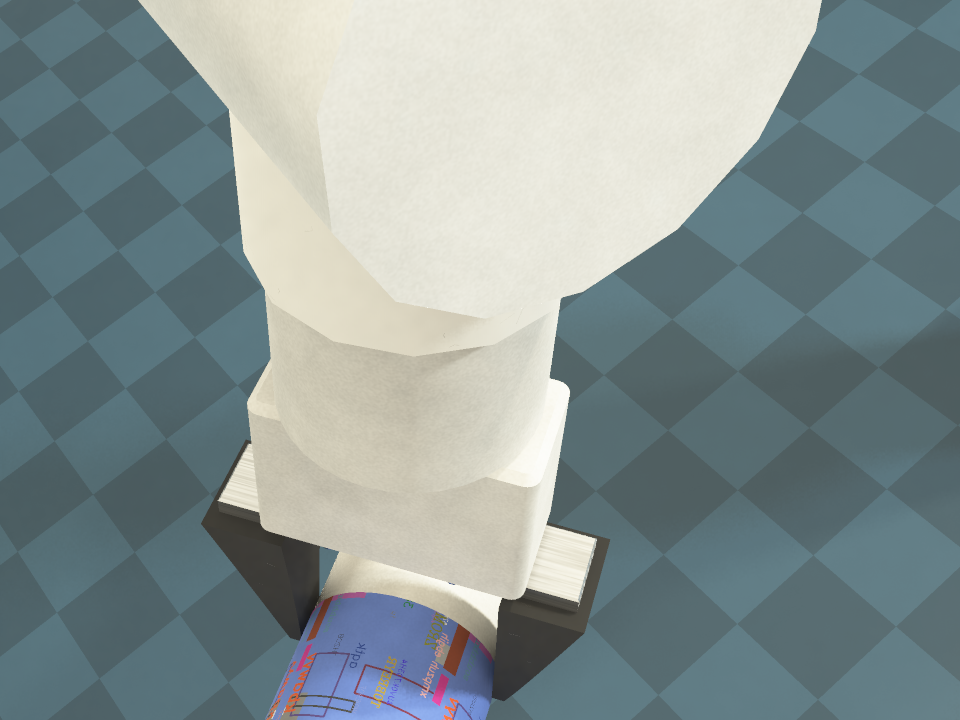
the spot at (487, 657)-the spot at (561, 231) closer to camera ... the spot at (561, 231)
Distance (the spot at (487, 657), the spot at (543, 546)) ... 5.6 centimeters
the spot at (554, 614) minus the spot at (245, 160) depth ... 10.0 centimeters
viewer distance to the spot at (202, 62) ... 21.0 centimeters
the spot at (852, 172) range from camera ... 79.1 centimeters
